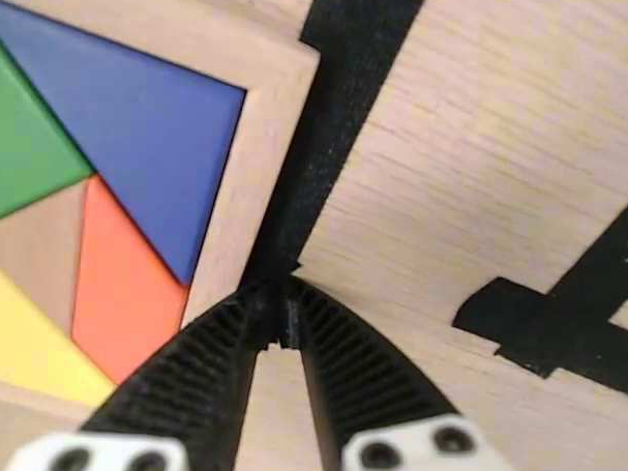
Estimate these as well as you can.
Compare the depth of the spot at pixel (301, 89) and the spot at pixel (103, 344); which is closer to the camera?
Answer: The spot at pixel (301, 89)
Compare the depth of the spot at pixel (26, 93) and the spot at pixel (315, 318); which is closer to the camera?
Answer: The spot at pixel (26, 93)
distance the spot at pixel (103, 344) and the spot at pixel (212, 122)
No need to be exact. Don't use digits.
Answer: Three inches
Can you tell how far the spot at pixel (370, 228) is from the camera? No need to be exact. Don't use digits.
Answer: Four inches
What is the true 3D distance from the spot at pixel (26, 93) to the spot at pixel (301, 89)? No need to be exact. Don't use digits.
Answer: Two inches
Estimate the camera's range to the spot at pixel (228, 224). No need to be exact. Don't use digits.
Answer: Four inches
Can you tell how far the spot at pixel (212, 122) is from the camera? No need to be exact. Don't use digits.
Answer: Four inches
